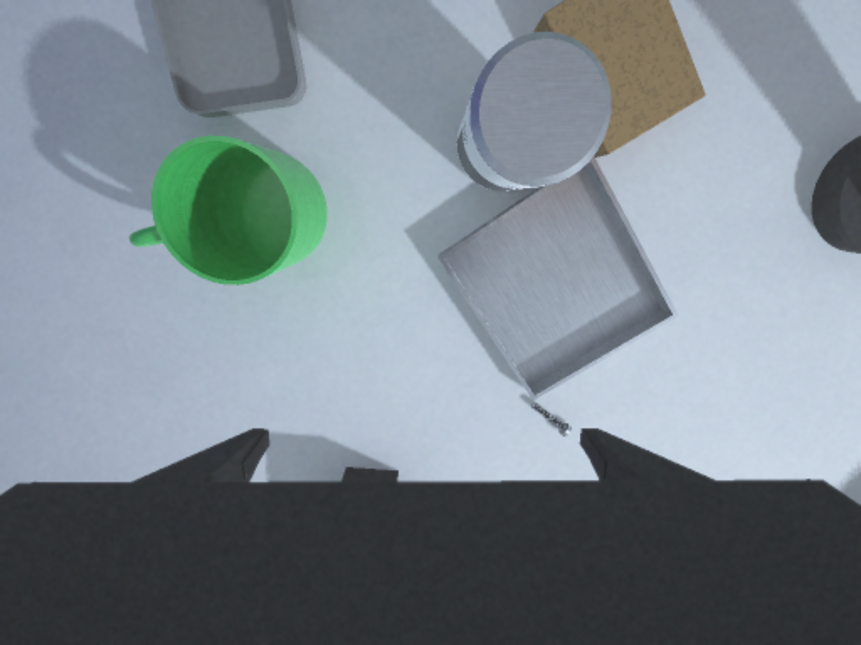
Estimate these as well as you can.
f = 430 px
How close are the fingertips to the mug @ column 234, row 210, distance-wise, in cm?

27.0 centimetres

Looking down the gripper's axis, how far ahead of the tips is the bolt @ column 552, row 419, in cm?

21.3 centimetres

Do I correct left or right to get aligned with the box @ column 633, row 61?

right

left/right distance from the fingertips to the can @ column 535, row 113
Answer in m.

0.051 metres to the right

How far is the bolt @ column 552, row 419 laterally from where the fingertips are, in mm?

109 millimetres to the right

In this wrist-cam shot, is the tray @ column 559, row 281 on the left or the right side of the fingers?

right

